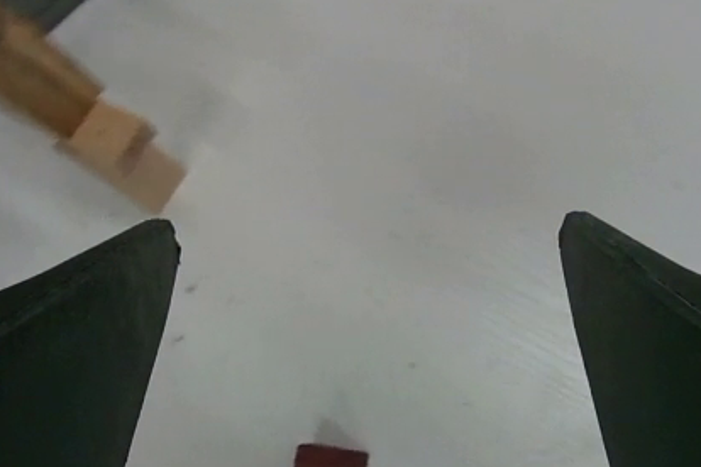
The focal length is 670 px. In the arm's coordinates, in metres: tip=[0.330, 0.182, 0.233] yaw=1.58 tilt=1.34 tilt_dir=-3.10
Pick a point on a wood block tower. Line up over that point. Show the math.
Wood block tower: pixel (38, 83)
Going straight down, the gripper lands at: (436, 367)
Gap right in the picture ≈ -0.146 m
Gap up in the picture ≈ 0.092 m
Picture right, in the arm's axes = (cos(yaw), sin(yaw)) = (cos(1.58), sin(1.58)) = (-0.009, 1.000)
Picture up, in the arm's axes = (-sin(yaw), cos(yaw)) = (-1.000, -0.009)
Move = gap right · picture right + gap up · picture up = -0.146 · (-0.009, 1.000) + 0.092 · (-1.000, -0.009) = (-0.091, -0.147) m
New position = tip + move = (0.330, 0.182) + (-0.091, -0.147) = (0.239, 0.035) m
Distance to move = √((-0.091)² + (-0.147)²) = 0.173 m
Lined up before the move (within 0.02 m)? 0.173 ≥ 0.02, so no
